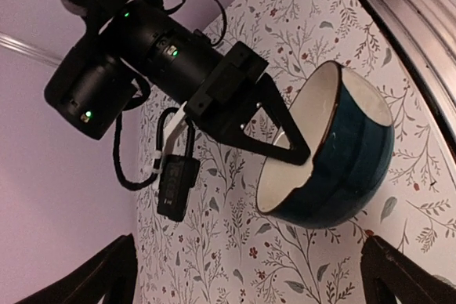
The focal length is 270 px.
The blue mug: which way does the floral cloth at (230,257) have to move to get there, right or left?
Right.
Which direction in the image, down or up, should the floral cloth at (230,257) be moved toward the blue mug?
Up.
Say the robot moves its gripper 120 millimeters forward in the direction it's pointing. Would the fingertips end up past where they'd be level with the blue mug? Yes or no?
Yes.
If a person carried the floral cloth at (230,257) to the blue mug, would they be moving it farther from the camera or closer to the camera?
Closer.
